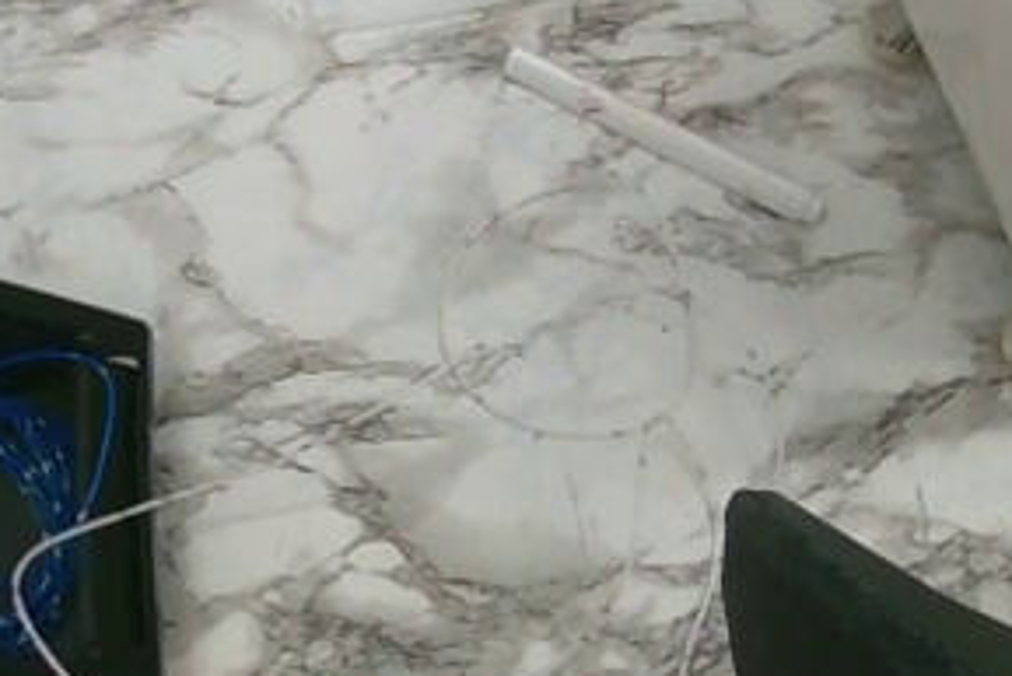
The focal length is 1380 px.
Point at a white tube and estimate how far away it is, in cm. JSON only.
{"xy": [611, 113], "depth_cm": 49.0}
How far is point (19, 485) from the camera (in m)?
0.449
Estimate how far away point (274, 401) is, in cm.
46.6
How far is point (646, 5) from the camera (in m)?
0.512
